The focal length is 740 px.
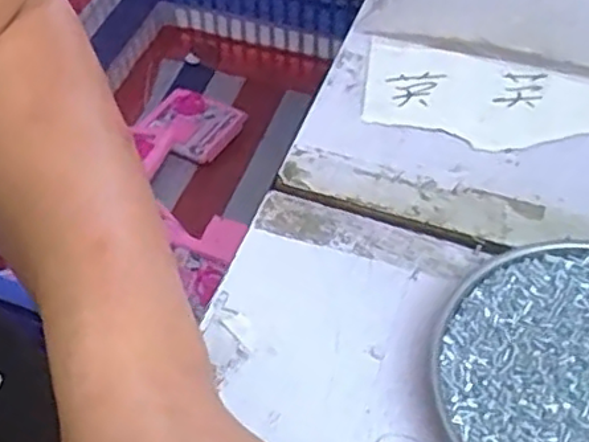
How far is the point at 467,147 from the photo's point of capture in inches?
16.03

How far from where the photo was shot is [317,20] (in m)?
1.286

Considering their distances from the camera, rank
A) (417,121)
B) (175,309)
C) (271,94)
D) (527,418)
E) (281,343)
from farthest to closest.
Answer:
(271,94)
(417,121)
(281,343)
(527,418)
(175,309)

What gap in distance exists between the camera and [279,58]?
1372 millimetres

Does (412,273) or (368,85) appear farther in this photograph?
(368,85)

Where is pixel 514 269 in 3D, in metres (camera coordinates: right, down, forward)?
(0.097, 0.022, 0.340)

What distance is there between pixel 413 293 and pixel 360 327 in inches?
1.32

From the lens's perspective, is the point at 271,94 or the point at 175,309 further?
the point at 271,94

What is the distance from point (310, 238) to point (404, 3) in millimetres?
164

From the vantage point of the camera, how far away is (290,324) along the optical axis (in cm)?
34.7

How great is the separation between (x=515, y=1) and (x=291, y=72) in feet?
3.177

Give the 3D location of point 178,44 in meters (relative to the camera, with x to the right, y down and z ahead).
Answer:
(-0.227, -0.341, 1.427)

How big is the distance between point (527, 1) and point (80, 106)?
254 mm

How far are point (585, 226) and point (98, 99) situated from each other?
0.241 m

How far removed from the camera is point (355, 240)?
14.89 inches

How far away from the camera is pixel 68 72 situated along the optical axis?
0.325m

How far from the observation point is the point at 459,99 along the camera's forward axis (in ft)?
1.408

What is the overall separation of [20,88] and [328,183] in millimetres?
162

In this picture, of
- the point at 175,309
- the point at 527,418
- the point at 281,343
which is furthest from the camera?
the point at 281,343

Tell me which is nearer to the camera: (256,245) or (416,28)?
(256,245)

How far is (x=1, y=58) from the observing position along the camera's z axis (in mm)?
315

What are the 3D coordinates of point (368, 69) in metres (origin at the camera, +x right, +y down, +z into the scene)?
(0.043, -0.089, 0.444)

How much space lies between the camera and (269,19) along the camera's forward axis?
132.1cm
